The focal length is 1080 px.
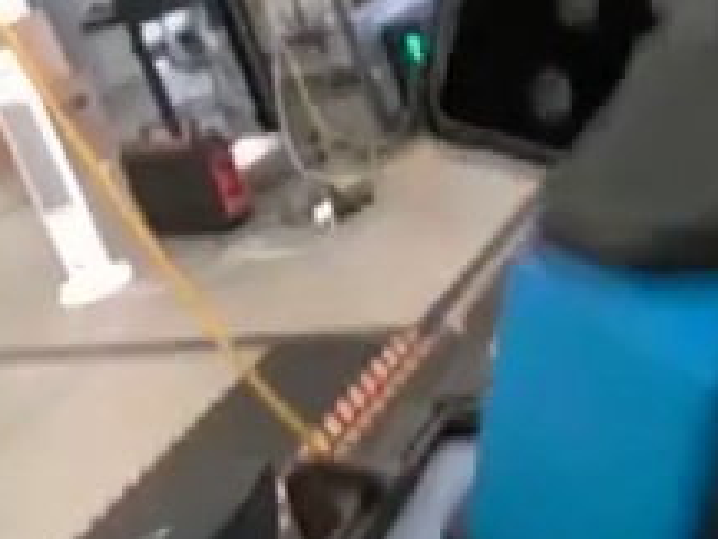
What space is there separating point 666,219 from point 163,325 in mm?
3424

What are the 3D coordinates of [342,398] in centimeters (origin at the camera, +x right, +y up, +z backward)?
(-3.5, -31.8, -262.6)

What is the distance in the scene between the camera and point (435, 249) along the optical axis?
3.287m

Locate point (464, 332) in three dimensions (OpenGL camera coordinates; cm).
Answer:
(27.6, -16.3, -273.5)

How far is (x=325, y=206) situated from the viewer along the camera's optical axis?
3850 mm

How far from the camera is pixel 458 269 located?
3.099 m

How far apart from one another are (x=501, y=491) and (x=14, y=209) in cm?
552.9

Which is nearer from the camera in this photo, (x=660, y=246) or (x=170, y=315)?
(x=660, y=246)

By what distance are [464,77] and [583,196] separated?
113 millimetres

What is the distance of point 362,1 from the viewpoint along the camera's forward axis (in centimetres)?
462.1

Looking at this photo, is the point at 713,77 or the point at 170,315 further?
the point at 170,315

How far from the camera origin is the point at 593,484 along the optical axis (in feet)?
0.306

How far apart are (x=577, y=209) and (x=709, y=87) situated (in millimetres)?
23

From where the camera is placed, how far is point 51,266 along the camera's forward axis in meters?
4.371

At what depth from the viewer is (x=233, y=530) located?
0.292ft

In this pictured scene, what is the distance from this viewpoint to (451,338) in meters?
2.722

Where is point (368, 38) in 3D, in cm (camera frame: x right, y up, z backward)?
(5.3, 94.1, -447.3)

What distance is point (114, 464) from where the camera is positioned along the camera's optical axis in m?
2.688

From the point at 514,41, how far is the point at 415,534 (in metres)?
0.426

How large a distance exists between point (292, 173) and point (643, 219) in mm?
4107
